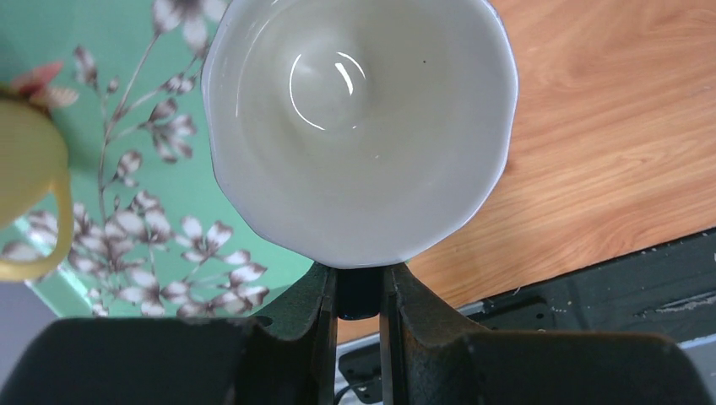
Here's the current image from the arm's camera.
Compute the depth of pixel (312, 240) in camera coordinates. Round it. The camera is 11 centimeters from pixel (312, 240).
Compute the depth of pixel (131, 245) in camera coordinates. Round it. The camera is 29 centimeters from pixel (131, 245).
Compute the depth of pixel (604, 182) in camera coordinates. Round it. The camera is 27 centimeters from pixel (604, 182).
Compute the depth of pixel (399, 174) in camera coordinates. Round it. The camera is 11 centimeters from pixel (399, 174).
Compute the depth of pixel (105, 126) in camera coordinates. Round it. The camera is 24 centimeters from pixel (105, 126).
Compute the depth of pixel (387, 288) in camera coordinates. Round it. The camera is 10 centimeters from pixel (387, 288).
